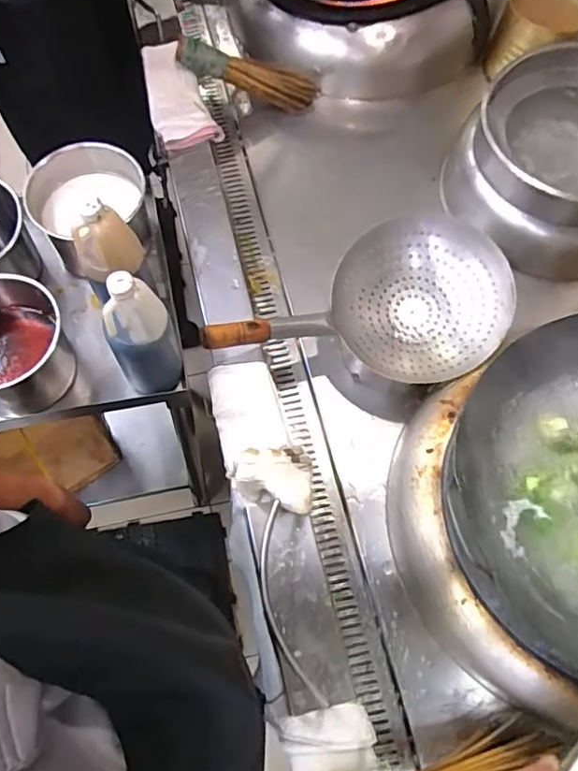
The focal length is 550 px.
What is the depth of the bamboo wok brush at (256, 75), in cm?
103.5
